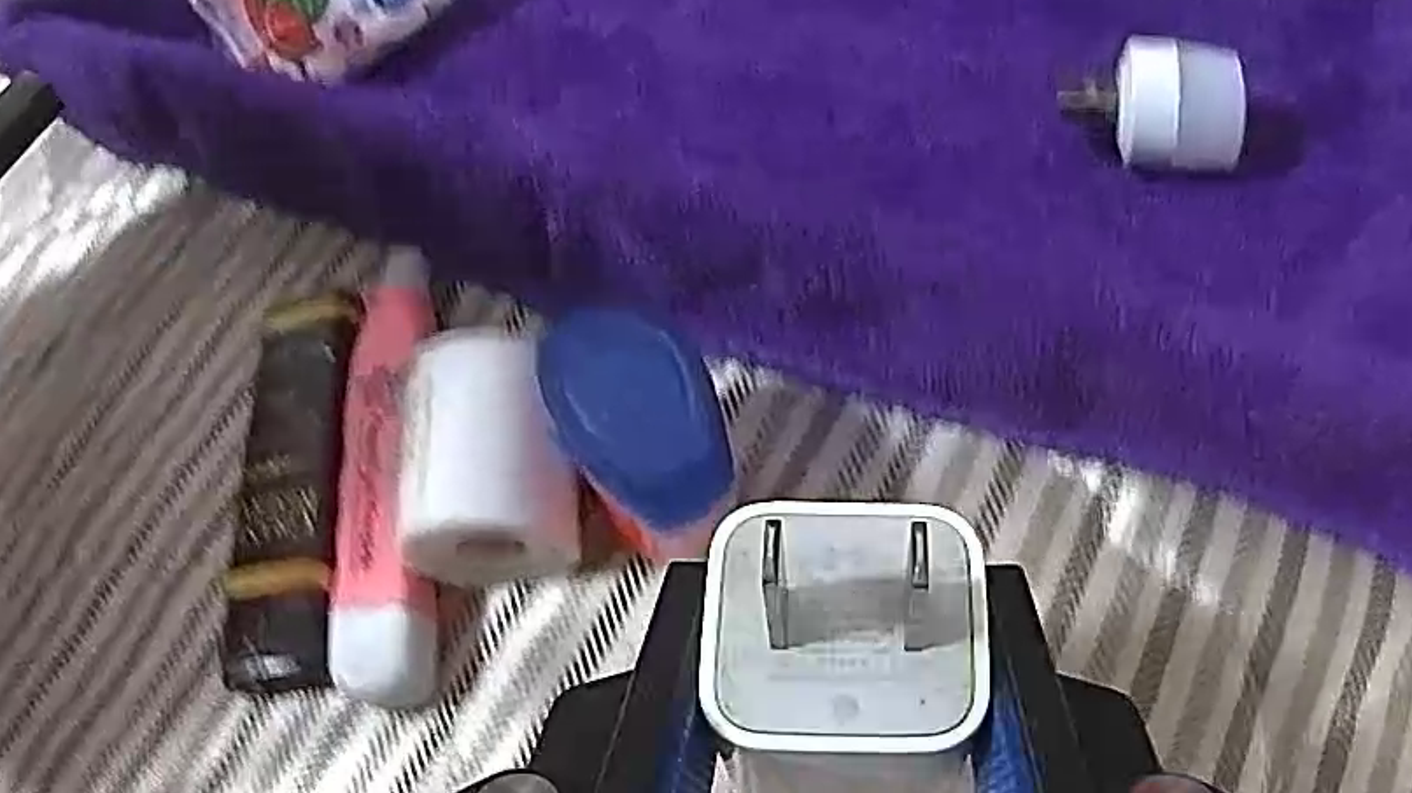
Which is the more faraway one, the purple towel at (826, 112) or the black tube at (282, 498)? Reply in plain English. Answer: Of the purple towel at (826, 112) and the black tube at (282, 498), the more distant from the viewpoint is the purple towel.
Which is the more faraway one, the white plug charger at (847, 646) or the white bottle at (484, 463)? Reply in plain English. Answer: Of the white plug charger at (847, 646) and the white bottle at (484, 463), the more distant from the viewpoint is the white bottle.
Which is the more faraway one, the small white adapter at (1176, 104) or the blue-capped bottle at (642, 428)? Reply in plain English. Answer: Of the small white adapter at (1176, 104) and the blue-capped bottle at (642, 428), the more distant from the viewpoint is the small white adapter.
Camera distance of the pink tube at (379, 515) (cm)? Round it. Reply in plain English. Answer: The pink tube at (379, 515) lies at roughly 16 centimetres from the camera.
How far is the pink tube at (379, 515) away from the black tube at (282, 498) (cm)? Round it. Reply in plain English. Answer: The Euclidean distance from the pink tube at (379, 515) to the black tube at (282, 498) measures 2 centimetres.
